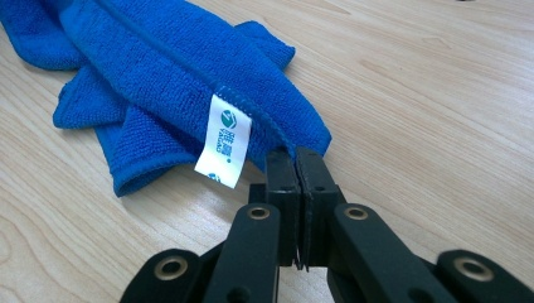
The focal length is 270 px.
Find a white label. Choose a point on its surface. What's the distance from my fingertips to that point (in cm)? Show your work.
Where the fingertips would meet: pixel (288, 167), depth ≈ 11.2 cm
White label: pixel (224, 143), depth ≈ 11.1 cm
Ahead = object depth - fingertip depth = 11.1 - 11.2 = -0.1 cm
Right of the fingertips ≈ -2.6 cm
Down from the fingertips ≈ -1.0 cm
Distance = sqrt(ahead^2 + right^2 + down^2) = sqrt((-0.1)^2 + (-2.6)^2 + (-1.0)^2) = 2.8 cm
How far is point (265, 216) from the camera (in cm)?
6.9
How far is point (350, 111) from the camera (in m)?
0.176
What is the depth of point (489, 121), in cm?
17.2
